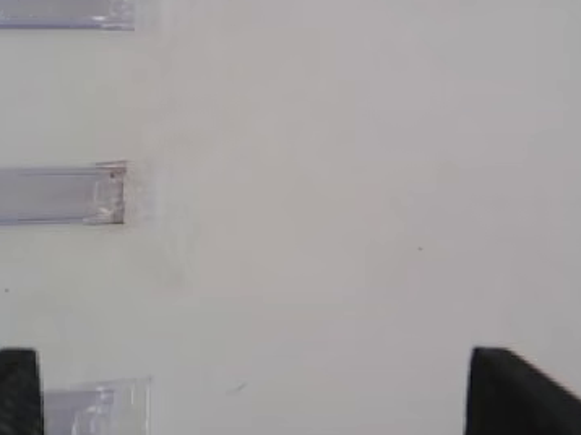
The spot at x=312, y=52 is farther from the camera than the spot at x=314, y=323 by 10.9 cm.
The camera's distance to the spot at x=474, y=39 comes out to 46.0 cm.
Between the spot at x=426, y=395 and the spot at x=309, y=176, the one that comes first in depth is the spot at x=426, y=395.
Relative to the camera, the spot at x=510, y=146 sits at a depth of 41.0 cm.
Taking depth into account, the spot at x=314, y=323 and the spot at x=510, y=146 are 15.3 cm apart.
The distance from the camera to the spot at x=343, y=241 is 35.8 cm.
